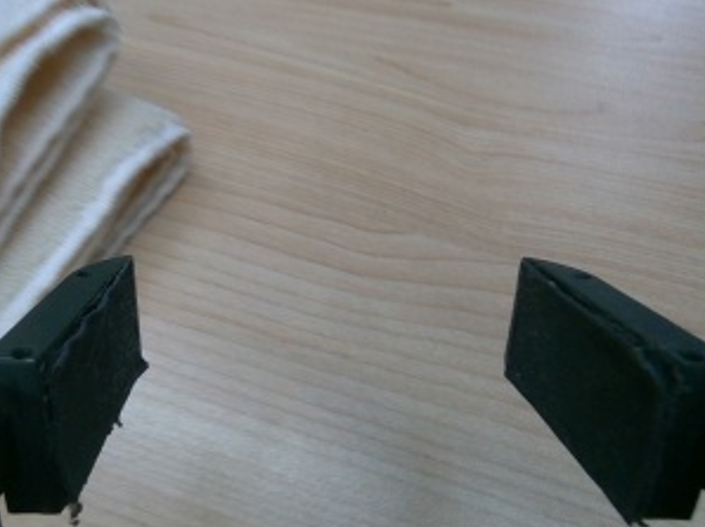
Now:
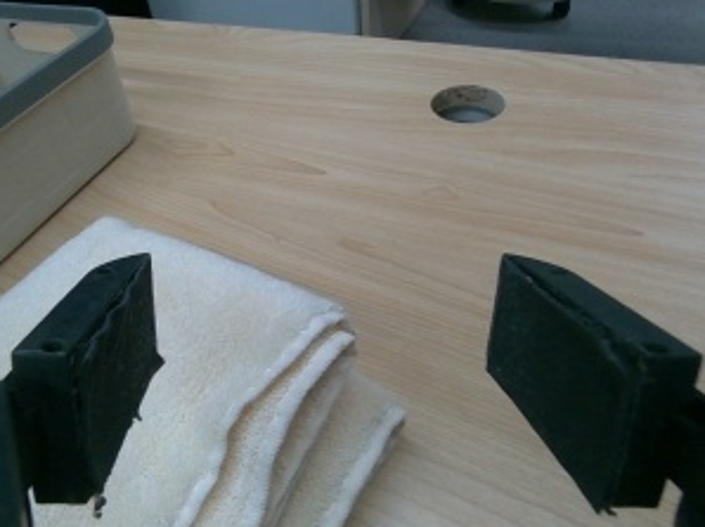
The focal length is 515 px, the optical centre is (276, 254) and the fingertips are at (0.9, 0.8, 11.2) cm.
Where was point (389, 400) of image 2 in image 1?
[168, 118]
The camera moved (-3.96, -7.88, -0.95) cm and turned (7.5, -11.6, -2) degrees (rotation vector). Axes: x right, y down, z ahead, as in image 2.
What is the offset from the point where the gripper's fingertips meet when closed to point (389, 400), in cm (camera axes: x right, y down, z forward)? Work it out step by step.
In image 1: (168, 118)
Lens distortion: small
Corrected for the turn = (168, 118) rotated by (-7.5, 11.6, 2) degrees = (279, 189)
Parallax in y = 189 - 400 = -211 px
Pixels from centre = 189 - 254 = -65 px
Depth = (focal length * move down - pixels from centre * move ahead) / parallax = (515 * (-7.88) - (-65) * (-0.95)) / (-211) = (-4058.2 - 61.75) / (-211) = -4119.95 / (-211) = 19.5 cm
Right of the camera = (x - centre x) * depth / focal length = (389 - 276) * 19.5 / 515 = 4.3 cm
Down from the camera = (y - centre y) * depth / focal length = (400 - 254) * 19.5 / 515 = 5.5 cm
From the fingertips = (right, down, depth) - fingertips = (4.3, 5.5, 19.5) - (0.9, 0.8, 11.2) = (3.4, 4.7, 8.3) cm
Would the fingertips close on that exact spot? no
